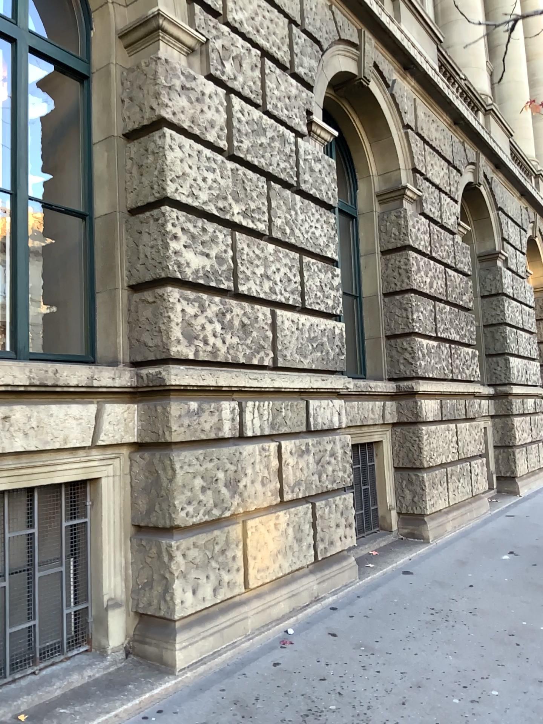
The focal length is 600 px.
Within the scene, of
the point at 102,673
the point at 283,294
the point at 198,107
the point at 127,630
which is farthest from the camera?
the point at 283,294

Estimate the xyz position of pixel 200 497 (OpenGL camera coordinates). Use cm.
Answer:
(-44, -91, -379)

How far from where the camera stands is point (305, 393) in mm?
4883

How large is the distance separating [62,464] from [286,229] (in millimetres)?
2547

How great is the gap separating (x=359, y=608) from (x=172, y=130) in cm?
365

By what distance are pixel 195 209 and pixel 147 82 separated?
34.0 inches

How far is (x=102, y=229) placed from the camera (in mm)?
3980

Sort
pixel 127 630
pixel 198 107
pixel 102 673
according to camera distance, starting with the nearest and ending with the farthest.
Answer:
pixel 102 673 → pixel 127 630 → pixel 198 107

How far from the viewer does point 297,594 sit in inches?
175

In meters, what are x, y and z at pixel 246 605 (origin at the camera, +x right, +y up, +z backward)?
(-0.16, -1.68, -4.02)

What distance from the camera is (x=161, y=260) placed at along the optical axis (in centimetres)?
377

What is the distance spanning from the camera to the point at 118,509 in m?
3.64

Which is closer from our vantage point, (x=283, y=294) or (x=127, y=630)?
(x=127, y=630)

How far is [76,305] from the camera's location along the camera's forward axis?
450cm

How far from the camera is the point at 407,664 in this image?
3594 millimetres

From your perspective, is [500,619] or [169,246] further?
[500,619]

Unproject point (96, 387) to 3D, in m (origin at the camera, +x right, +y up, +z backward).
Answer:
(-1.01, -0.19, -3.48)

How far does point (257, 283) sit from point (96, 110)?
1616 mm

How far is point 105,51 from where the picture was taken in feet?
13.4

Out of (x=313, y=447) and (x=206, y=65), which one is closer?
(x=206, y=65)

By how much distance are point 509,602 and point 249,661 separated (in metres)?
2.14

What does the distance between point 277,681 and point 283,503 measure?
1.30m

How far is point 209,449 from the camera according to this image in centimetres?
393
